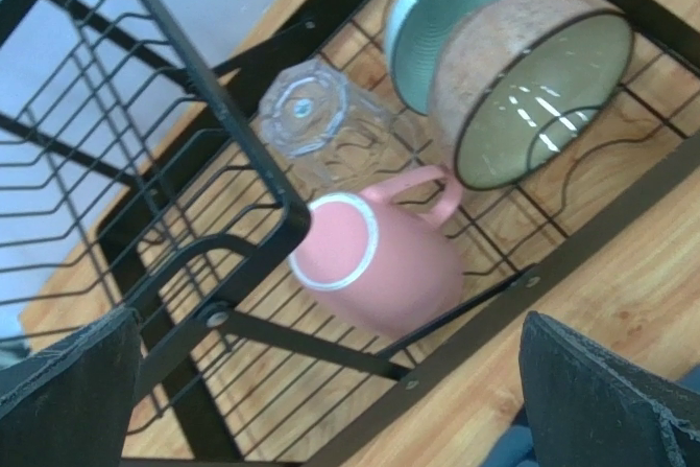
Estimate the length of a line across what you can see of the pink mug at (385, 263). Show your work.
Actual size ≈ 9.3 cm
Opposite edges: (364, 189), (406, 334)
Size in pixels = √((406 − 364)² + (334 − 189)²) = 151 px
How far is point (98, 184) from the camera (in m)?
0.611
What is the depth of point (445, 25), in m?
0.423
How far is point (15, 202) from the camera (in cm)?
61.5
